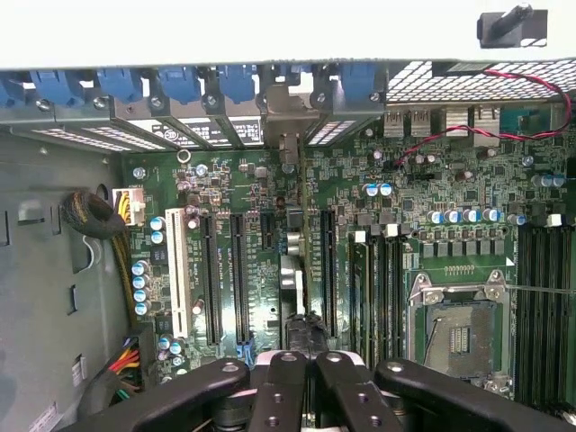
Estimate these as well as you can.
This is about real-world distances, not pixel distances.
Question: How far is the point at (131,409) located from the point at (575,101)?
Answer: ~0.27 m

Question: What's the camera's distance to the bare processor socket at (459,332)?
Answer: ~0.26 m

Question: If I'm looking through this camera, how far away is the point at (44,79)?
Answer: ~0.12 m

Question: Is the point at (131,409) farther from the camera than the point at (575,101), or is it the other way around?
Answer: the point at (575,101)

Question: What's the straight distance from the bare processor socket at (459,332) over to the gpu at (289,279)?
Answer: ~0.15 m

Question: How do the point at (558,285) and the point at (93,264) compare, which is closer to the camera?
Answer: the point at (93,264)

